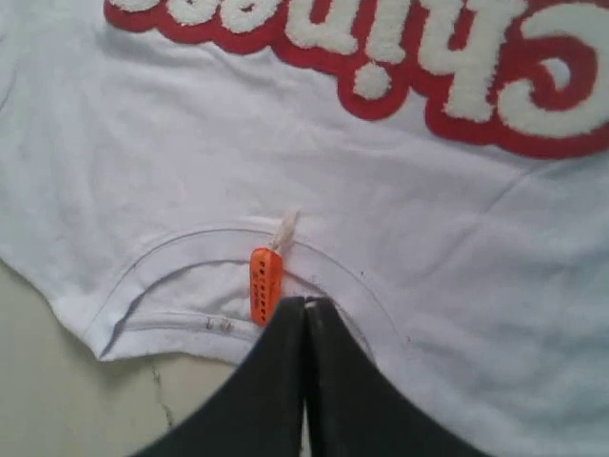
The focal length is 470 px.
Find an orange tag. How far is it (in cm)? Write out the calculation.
Pixel: (265, 264)
Endpoints: (250, 287), (281, 287)
Apparent span = 281 − 250 = 31 px
Real span ≈ 1.7 cm
Distance = focal length × real span / apparent span = 470 × 1.7 / 31 = 25.8 cm
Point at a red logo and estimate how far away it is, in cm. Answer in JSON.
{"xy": [510, 73], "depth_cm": 23.7}
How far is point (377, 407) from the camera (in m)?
0.071
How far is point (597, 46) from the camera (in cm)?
22.8
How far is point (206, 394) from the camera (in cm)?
28.3
